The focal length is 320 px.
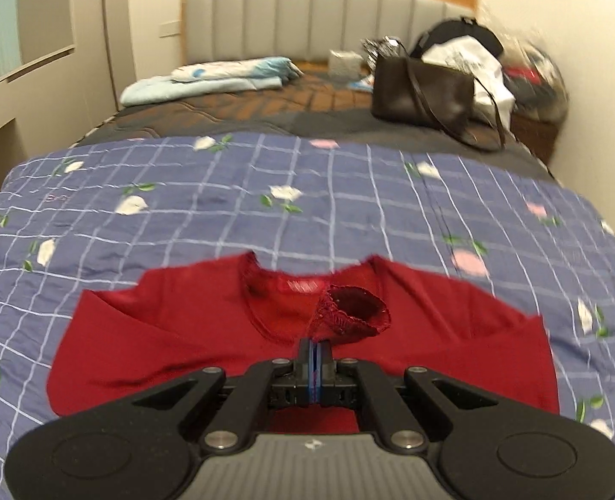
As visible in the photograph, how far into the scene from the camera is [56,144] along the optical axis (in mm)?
1097

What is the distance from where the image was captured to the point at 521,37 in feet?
3.813

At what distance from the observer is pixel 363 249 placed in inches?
15.35

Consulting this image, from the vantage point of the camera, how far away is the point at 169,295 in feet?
1.076

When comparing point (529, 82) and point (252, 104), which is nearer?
point (252, 104)

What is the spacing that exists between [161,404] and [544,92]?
1895mm

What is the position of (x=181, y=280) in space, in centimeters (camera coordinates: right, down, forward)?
(-14.5, 3.3, 34.4)

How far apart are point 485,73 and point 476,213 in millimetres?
796

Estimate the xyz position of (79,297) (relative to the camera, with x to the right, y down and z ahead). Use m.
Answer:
(-0.297, 0.056, 0.331)

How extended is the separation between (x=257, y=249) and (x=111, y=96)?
1.801 m

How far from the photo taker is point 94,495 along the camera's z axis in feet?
0.108

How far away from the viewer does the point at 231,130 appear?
0.765 m

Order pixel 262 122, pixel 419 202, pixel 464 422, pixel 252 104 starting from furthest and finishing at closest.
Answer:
pixel 252 104, pixel 262 122, pixel 419 202, pixel 464 422

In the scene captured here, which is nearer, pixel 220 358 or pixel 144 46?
pixel 220 358

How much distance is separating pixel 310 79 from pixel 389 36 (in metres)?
0.517

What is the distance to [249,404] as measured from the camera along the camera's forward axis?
7.2 cm

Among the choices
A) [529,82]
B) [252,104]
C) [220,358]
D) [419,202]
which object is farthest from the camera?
[529,82]

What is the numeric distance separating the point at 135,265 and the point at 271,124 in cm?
56.9

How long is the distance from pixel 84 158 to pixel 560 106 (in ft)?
6.909

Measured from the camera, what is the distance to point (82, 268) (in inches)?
14.23

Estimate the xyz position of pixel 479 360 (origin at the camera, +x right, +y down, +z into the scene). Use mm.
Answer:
(175, 110, 274)

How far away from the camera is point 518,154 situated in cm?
77.5

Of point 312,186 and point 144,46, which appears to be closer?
point 312,186
